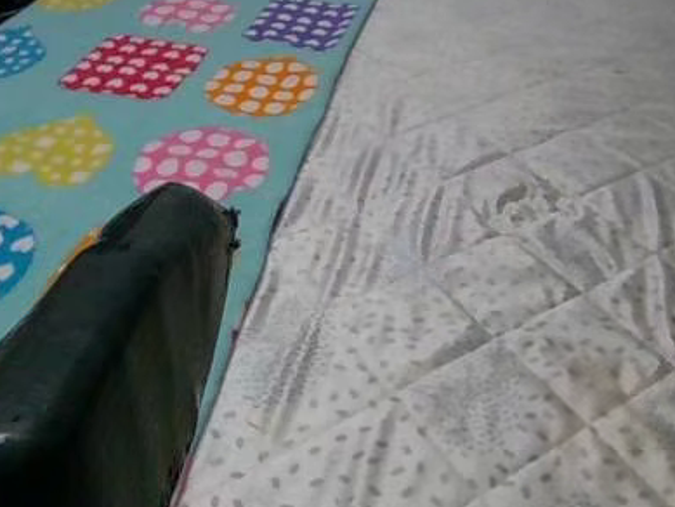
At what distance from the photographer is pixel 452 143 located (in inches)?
29.08

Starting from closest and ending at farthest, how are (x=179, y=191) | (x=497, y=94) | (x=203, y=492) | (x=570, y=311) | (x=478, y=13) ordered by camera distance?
(x=179, y=191), (x=203, y=492), (x=570, y=311), (x=497, y=94), (x=478, y=13)

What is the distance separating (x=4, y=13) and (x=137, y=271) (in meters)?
1.086

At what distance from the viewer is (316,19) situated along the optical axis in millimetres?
937

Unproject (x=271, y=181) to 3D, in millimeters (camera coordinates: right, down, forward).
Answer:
(-62, -69, 685)

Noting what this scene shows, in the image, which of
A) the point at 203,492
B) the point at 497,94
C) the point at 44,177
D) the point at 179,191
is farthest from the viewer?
the point at 497,94

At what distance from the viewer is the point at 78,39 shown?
0.889 metres

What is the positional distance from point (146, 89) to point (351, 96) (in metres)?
0.228

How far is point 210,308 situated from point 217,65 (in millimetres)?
796

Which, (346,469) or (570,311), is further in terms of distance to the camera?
(570,311)

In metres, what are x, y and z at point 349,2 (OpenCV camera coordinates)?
(0.016, -0.352, 0.981)

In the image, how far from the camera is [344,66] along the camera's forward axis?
85.6 cm

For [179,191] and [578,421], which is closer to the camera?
[179,191]

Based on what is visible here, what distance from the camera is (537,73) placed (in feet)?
2.797

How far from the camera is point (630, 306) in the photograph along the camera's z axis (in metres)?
0.567

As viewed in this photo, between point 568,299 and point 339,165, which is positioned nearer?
point 568,299

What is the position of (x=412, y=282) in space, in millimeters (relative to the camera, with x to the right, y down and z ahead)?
(62, 24, 590)

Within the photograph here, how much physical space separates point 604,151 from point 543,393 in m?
0.332

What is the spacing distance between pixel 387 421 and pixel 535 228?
247 millimetres

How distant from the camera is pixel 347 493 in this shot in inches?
18.02

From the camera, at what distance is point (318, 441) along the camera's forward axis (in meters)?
0.485

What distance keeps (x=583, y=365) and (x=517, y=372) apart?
5.2 centimetres

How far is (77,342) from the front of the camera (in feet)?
0.214
